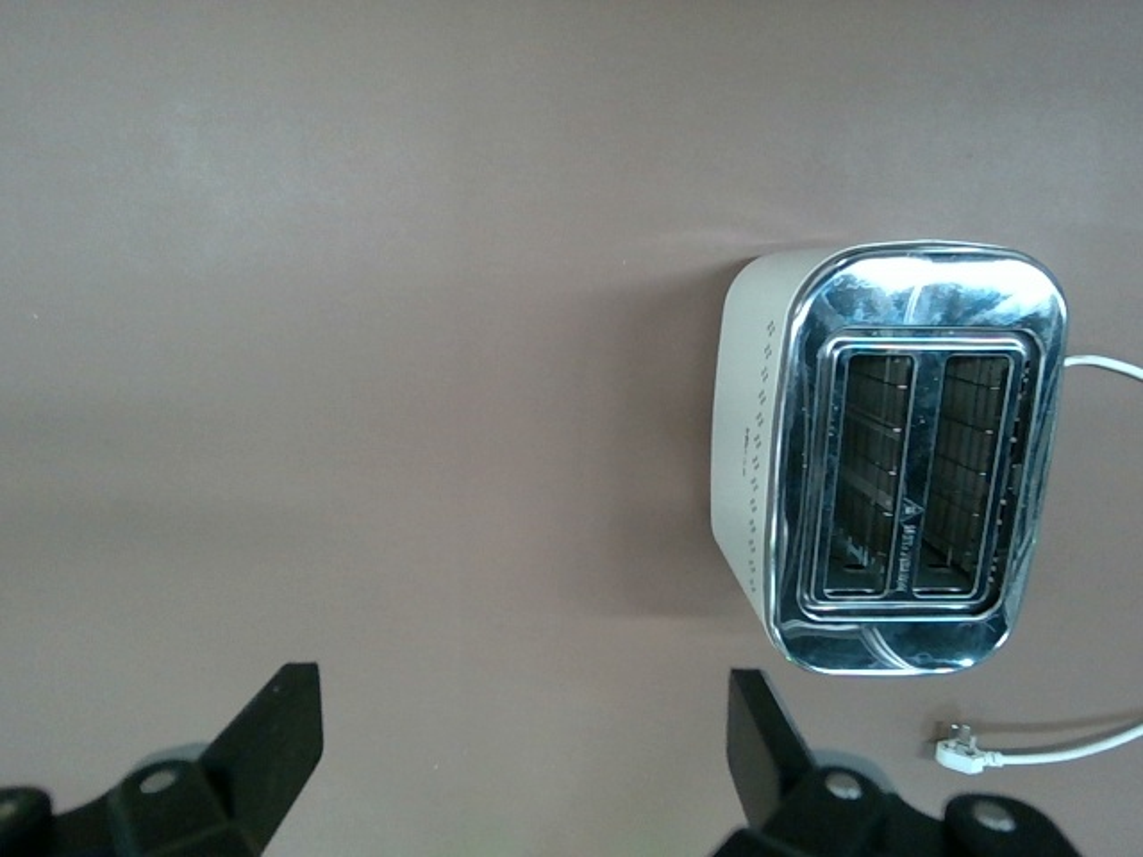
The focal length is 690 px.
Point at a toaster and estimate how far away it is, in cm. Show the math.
Pixel: (886, 384)
Edges: (863, 671), (900, 243)
Apparent size = sqrt((900 - 863)**2 + (671 - 243)**2) = 430 px
Physical size ~ 24.2 cm
Distance = focal length * physical size / apparent size = 690 * 24.2 / 430 = 38.8 cm
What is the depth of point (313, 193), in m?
0.505
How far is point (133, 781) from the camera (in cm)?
10.7
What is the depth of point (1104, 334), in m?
0.542
